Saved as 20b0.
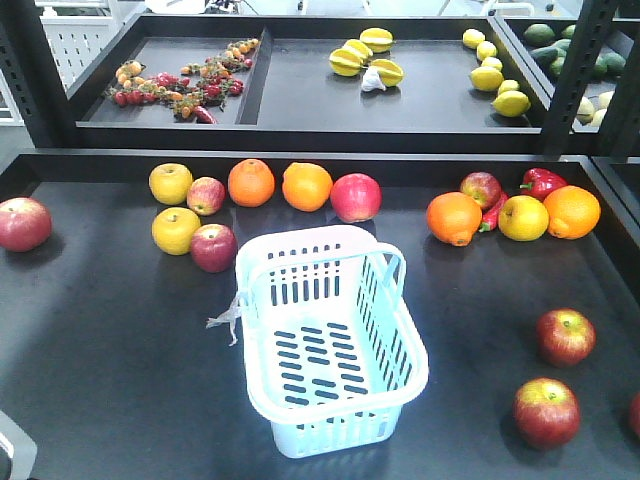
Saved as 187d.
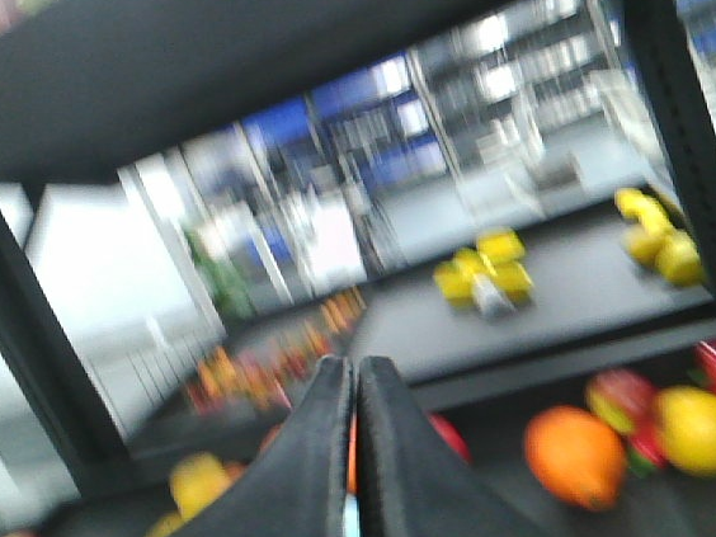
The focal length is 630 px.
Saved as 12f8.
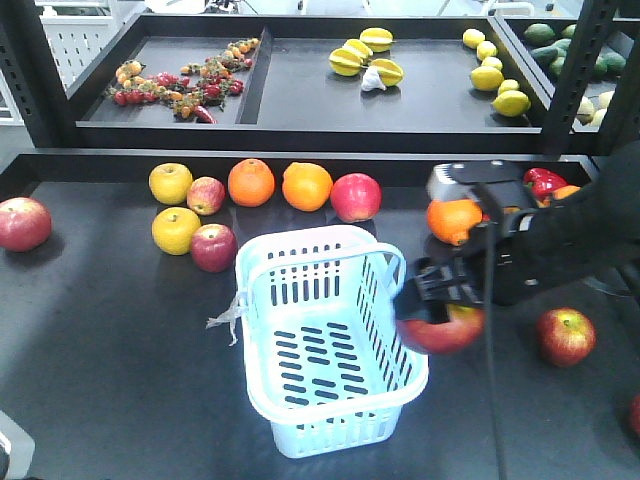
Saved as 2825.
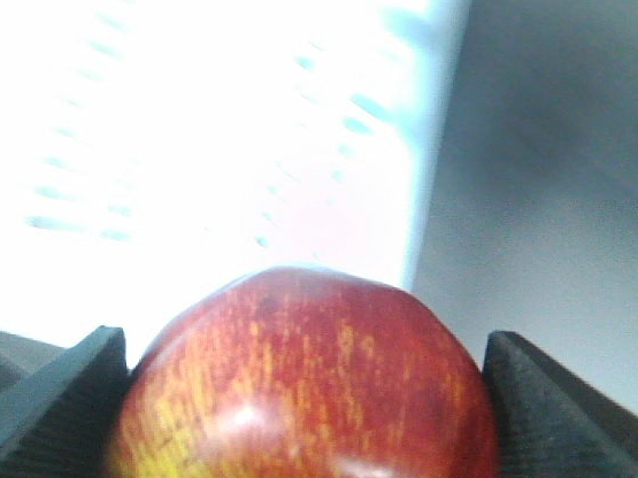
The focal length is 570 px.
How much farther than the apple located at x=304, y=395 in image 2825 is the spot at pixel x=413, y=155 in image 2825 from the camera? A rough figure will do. 170 mm.
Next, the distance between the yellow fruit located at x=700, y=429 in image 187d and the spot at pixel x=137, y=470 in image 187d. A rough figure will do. 840 mm.
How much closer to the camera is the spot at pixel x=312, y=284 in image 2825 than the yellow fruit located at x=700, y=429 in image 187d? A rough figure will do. 534 mm.
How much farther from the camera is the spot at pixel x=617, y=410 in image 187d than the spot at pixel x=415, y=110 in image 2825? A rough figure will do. 482 mm.
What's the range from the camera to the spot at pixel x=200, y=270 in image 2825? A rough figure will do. 254 mm.
